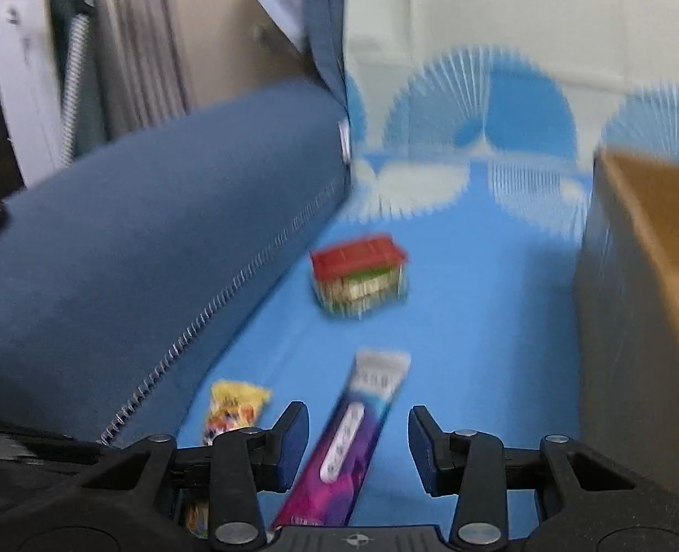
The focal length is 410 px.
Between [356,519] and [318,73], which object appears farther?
[318,73]

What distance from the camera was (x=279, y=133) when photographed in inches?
16.81

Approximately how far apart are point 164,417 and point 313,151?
34.1cm

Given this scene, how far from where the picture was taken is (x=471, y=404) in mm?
248

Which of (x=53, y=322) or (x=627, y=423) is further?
(x=53, y=322)

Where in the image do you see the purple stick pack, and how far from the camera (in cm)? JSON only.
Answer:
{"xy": [356, 433], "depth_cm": 22.9}

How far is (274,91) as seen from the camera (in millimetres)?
528

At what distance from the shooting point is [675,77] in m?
0.388

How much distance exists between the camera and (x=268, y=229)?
395 millimetres

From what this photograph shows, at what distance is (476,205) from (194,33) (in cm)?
79.2

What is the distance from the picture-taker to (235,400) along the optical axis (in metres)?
0.238

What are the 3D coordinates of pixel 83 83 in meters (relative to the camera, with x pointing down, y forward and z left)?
(-0.356, 0.576, 0.458)

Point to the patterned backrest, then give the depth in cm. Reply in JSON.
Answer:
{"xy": [528, 57], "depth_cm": 47.1}

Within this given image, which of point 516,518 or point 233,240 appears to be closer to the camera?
point 516,518

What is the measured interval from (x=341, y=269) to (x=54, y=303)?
22.3 cm

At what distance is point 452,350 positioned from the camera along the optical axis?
29.5 centimetres

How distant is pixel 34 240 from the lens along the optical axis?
0.199m

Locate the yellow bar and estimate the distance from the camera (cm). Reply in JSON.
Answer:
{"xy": [235, 407], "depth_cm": 23.4}

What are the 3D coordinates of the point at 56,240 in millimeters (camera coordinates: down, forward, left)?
(-26, 207, 171)

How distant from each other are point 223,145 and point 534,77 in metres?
0.422
